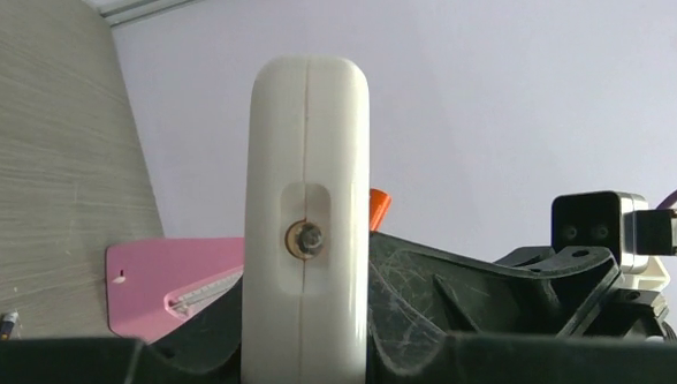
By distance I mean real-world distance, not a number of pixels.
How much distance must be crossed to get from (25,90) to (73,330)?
0.26 metres

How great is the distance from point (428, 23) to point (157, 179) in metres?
0.52

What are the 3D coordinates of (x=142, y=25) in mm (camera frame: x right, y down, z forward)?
(-337, -284, 840)

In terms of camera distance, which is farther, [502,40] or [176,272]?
[502,40]

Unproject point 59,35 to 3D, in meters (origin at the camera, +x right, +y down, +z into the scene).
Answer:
(-0.362, -0.203, 0.630)

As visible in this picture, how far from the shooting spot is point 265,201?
0.255ft

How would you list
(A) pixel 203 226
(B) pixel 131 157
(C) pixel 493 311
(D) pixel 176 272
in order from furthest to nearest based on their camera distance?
(A) pixel 203 226 → (B) pixel 131 157 → (D) pixel 176 272 → (C) pixel 493 311

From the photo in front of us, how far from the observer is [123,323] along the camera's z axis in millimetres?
542

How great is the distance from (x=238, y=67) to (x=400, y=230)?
380 mm

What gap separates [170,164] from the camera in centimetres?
81.6

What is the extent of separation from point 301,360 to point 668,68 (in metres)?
0.94

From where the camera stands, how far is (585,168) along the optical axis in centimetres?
80.6

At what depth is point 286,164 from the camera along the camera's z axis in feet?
0.26

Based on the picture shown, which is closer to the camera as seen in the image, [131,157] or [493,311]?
[493,311]

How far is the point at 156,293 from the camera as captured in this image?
1.806 ft

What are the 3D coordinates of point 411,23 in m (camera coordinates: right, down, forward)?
(0.120, -0.278, 0.833)

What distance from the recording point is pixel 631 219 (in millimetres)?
254

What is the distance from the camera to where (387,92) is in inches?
32.43

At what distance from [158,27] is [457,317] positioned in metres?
0.81

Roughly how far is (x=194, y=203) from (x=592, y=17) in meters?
0.72

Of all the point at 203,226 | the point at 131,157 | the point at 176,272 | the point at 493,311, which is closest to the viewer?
the point at 493,311

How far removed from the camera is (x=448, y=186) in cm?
80.9

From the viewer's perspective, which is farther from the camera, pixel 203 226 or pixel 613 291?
pixel 203 226
